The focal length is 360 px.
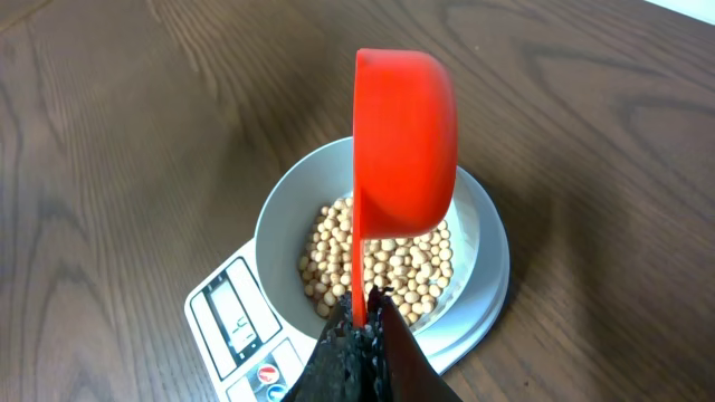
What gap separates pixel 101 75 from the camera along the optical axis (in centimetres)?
49.3

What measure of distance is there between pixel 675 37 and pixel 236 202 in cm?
39.4

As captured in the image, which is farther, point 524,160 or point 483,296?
point 524,160

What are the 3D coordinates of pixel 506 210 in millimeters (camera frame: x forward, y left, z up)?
(261, -110, -8)

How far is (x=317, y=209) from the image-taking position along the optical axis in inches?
9.40

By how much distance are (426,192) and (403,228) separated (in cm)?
1.2

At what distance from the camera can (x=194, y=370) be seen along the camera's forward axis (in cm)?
26.4

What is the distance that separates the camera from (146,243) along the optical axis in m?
0.332

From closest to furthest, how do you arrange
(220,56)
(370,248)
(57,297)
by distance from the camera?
(370,248), (57,297), (220,56)

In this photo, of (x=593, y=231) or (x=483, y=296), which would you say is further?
(x=593, y=231)

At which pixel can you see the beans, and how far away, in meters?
(385, 262), 0.217 meters

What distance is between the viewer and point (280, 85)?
1.271 ft

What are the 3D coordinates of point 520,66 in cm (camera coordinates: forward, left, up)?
(31.9, -14.7, 11.7)

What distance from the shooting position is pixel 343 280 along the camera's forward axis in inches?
8.43

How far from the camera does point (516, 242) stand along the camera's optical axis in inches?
9.80

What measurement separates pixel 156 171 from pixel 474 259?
1.106 feet

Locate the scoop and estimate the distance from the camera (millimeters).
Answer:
(404, 139), 95 millimeters

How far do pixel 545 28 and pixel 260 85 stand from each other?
0.288m

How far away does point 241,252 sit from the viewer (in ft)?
0.902
